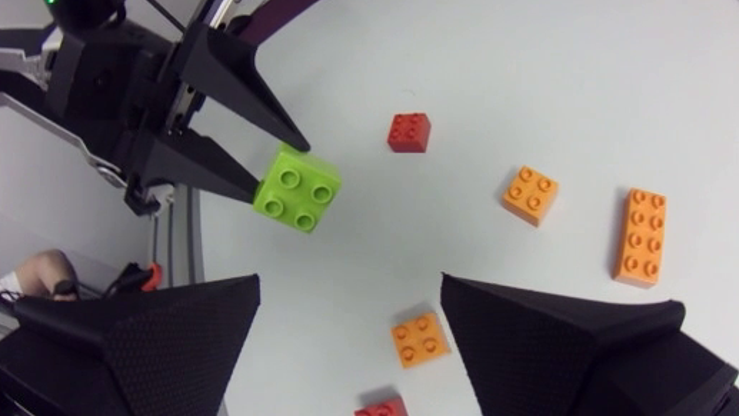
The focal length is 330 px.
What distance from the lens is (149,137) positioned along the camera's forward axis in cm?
14.8

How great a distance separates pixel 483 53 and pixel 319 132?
204 mm

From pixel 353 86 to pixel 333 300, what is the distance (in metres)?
0.25

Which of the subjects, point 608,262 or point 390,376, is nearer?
point 608,262

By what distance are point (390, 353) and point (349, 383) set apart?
0.04 m

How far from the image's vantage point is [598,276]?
180 mm

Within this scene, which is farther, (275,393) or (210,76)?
(275,393)

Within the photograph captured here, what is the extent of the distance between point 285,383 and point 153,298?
232 mm

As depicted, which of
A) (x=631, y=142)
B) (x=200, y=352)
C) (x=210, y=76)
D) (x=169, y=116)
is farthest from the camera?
(x=631, y=142)

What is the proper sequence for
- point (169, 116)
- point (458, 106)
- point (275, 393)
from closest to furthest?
1. point (169, 116)
2. point (275, 393)
3. point (458, 106)

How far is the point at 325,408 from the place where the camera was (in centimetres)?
22.6

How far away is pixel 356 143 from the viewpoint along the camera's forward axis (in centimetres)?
32.8

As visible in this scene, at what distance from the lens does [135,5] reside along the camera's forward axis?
1.70m

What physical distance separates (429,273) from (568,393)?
19.2cm

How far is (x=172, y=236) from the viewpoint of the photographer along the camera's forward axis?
1.197ft

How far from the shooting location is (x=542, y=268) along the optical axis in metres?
0.20

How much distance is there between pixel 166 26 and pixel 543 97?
290.0cm

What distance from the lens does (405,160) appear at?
29.2 cm

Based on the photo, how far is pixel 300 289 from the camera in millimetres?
284

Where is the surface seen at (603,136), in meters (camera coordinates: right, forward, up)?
(0.193, 0.212, 0.057)

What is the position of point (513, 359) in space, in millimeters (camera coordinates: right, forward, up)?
(36, 68, -37)

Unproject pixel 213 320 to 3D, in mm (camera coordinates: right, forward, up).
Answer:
(-41, 75, -30)

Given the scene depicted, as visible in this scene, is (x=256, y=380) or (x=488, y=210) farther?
(x=256, y=380)
